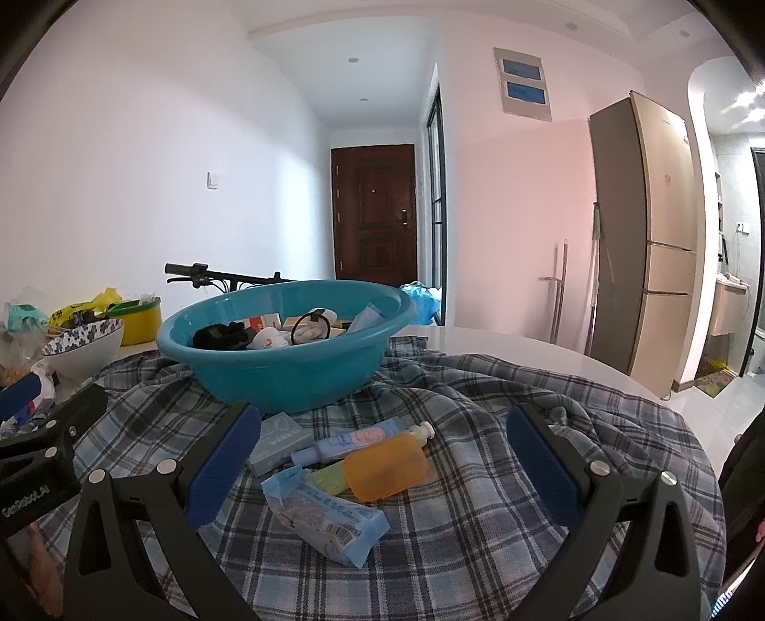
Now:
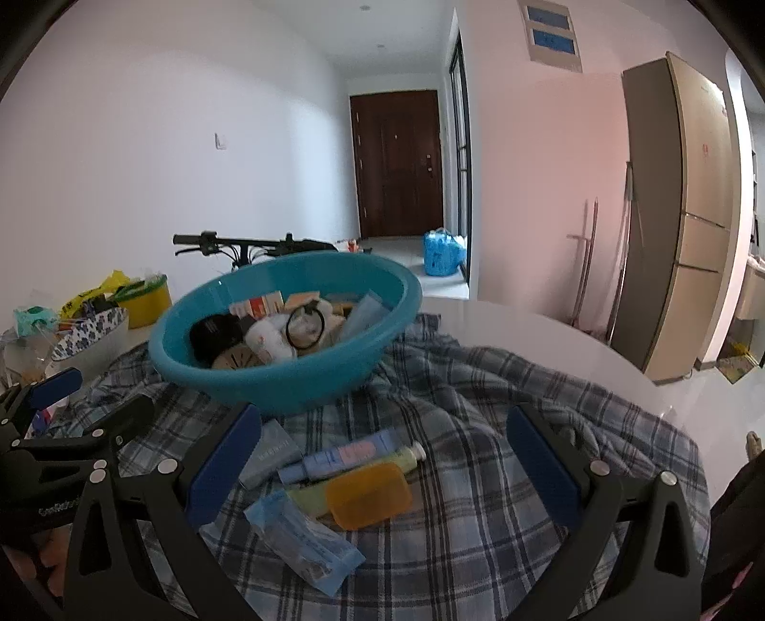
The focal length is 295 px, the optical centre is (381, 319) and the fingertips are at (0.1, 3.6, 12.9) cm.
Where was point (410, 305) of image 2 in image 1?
[406, 314]
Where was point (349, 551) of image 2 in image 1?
[376, 514]
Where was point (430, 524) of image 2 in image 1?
[448, 489]
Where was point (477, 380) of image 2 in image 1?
[469, 378]
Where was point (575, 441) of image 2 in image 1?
[567, 418]
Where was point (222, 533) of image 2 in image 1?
[229, 519]
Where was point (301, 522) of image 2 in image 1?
[321, 492]
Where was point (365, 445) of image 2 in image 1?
[374, 430]
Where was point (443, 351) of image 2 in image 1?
[434, 360]
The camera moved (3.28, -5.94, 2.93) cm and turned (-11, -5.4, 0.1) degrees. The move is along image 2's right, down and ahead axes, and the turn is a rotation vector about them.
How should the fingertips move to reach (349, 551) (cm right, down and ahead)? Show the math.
Same point in image 1: (376, 514)
Lens distortion: too large to triangulate
Estimated depth ≈ 14.5 cm
Right of the camera ≈ -2.0 cm
Down from the camera ≈ 14.9 cm
Offset = (right, down, depth) − fingertips = (-2.0, 14.9, 14.5) − (0.1, 3.6, 12.9) = (-2.1, 11.3, 1.6) cm
Between the fingers? no
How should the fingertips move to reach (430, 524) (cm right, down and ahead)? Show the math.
Same point in image 1: (448, 489)
Lens distortion: too large to triangulate
Estimated depth ≈ 17.3 cm
Right of the camera ≈ 3.6 cm
Down from the camera ≈ 14.8 cm
Offset = (right, down, depth) − fingertips = (3.6, 14.8, 17.3) − (0.1, 3.6, 12.9) = (3.5, 11.2, 4.4) cm
Between the fingers? no
